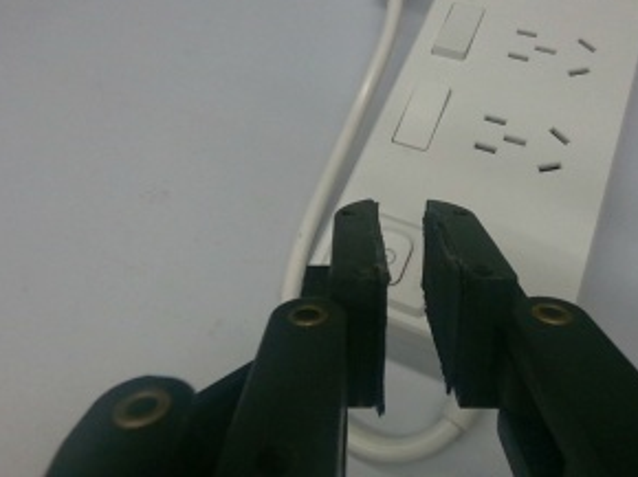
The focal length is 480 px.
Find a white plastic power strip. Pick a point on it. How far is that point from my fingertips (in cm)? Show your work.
Where the fingertips would meet: pixel (395, 240), depth ≈ 11.2 cm
White plastic power strip: pixel (493, 141), depth ≈ 17.2 cm
Forward = object depth − fingertip depth = 17.2 − 11.2 = 6.0 cm
Right of the fingertips ≈ 4.0 cm
Down from the fingertips ≈ -3.2 cm
Distance = √(forward² + right² + down²) = √(6.0² + 4.0² + (-3.2)²) = 7.9 cm
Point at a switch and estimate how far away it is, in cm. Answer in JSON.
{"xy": [460, 25], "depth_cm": 19.5}
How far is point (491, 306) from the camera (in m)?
0.07
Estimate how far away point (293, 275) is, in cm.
18.0
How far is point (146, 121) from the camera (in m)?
0.23
